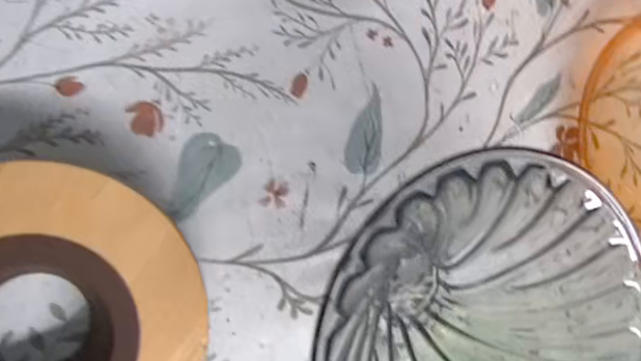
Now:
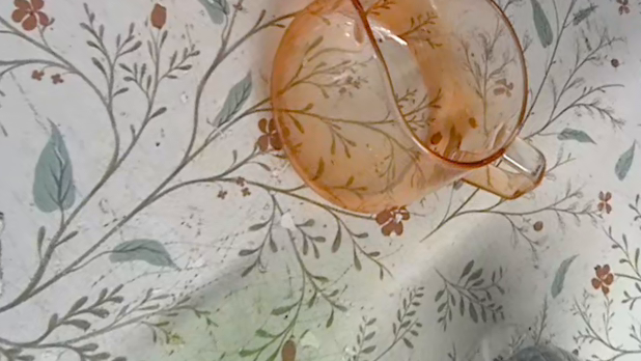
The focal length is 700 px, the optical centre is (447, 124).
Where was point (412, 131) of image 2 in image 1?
out of view
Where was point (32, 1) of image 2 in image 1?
out of view
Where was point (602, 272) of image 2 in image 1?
out of view
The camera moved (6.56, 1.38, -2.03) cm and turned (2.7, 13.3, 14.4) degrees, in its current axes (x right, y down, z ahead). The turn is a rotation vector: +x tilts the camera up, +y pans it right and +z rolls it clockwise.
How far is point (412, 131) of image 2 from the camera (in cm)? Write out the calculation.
Match in image 1: out of view, so can't triangulate
Depth by eye ≈ 37.4 cm
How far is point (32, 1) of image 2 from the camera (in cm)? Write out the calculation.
Match in image 1: out of view, so can't triangulate
Depth by eye ≈ 27.4 cm
